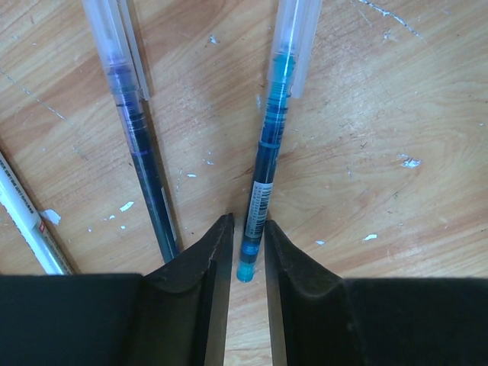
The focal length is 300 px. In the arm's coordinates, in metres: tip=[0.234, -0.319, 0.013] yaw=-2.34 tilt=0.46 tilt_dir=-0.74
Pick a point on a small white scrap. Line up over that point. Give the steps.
Small white scrap: pixel (130, 203)
Going straight down, the gripper lands at: (247, 222)
Gap right in the picture ≈ -0.059 m
Gap up in the picture ≈ 0.009 m
Picture right, in the arm's axes = (cos(yaw), sin(yaw)) = (cos(-2.34), sin(-2.34)) = (-0.696, -0.718)
Picture up, in the arm's axes = (-sin(yaw), cos(yaw)) = (0.718, -0.696)
Move = gap right * picture right + gap up * picture up = -0.059 * (-0.696, -0.718) + 0.009 * (0.718, -0.696) = (0.048, 0.036) m
New position = tip + move = (0.234, -0.319) + (0.048, 0.036) = (0.282, -0.283) m
Length of the move = sqrt(0.048^2 + 0.036^2) = 0.060 m
Lined up to begin with (within 0.02 m)? 0.060 >= 0.02, so no
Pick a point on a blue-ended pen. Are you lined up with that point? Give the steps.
Blue-ended pen: pixel (297, 18)
Going straight down, the gripper lands at: (247, 222)
Gap right in the picture ≈ 0.018 m
Gap up in the picture ≈ 0.090 m
Picture right, in the arm's axes = (cos(yaw), sin(yaw)) = (cos(-2.34), sin(-2.34)) = (-0.696, -0.718)
Picture up, in the arm's axes = (-sin(yaw), cos(yaw)) = (0.718, -0.696)
Move = gap right * picture right + gap up * picture up = 0.018 * (-0.696, -0.718) + 0.090 * (0.718, -0.696) = (0.052, -0.076) m
New position = tip + move = (0.234, -0.319) + (0.052, -0.076) = (0.286, -0.395) m
Length of the move = sqrt(0.052^2 + (-0.076)^2) = 0.092 m
Lined up (within 0.02 m)? 0.092 >= 0.02, so no
